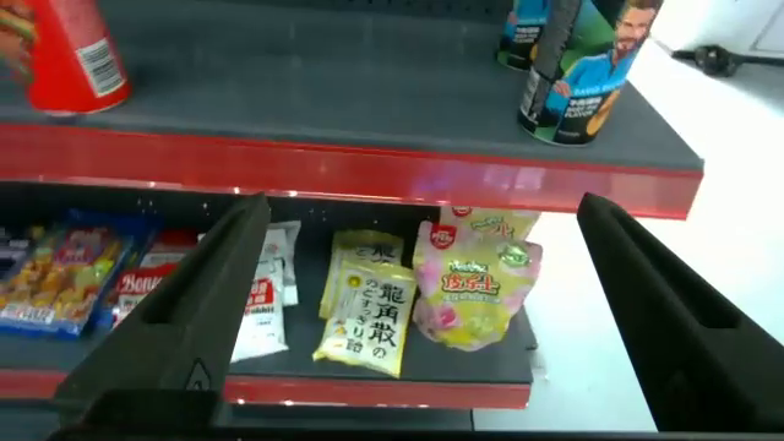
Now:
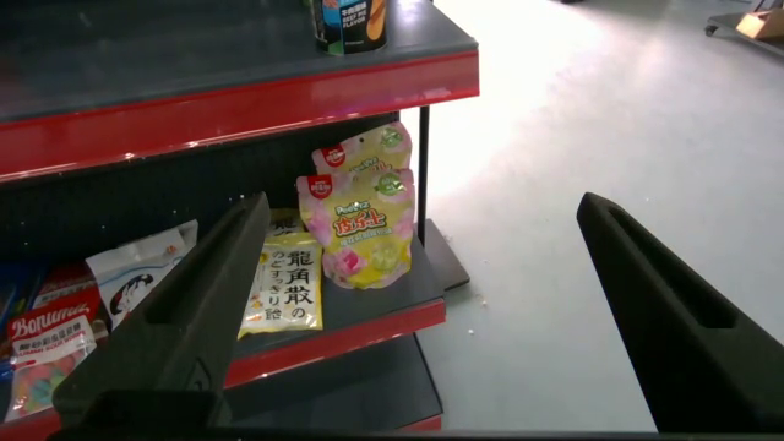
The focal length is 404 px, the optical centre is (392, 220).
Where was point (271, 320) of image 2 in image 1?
[351, 351]
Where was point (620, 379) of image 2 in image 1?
out of view
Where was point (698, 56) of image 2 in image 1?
out of view
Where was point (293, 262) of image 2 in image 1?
[384, 296]
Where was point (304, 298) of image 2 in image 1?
[388, 338]
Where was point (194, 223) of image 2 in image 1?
[296, 224]
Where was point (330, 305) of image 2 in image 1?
[410, 354]
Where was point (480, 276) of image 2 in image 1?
[550, 348]
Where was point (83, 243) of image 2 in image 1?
[196, 214]
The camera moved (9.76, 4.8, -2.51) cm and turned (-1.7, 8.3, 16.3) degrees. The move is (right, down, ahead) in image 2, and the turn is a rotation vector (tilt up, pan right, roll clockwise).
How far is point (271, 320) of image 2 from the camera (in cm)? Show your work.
Same point in image 1: (351, 351)
Lens distortion: small
Without the rotation = (351, 351) rotated by (1.7, -8.3, -16.3) degrees = (330, 355)
Parallax in x = 330 - 271 = 59 px
Pixels from centre = 330 - 392 = -62 px
Depth = (focal length · move right - pixels from centre · move ahead) / parallax = (404 · 9.76 - (-62) · (-2.51)) / 59 = (3943.04 - 155.62) / 59 = 3787.42 / 59 = 64.2 cm
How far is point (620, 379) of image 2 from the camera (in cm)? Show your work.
Same point in image 1: out of view, so can't triangulate
Depth ≈ 114.5 cm
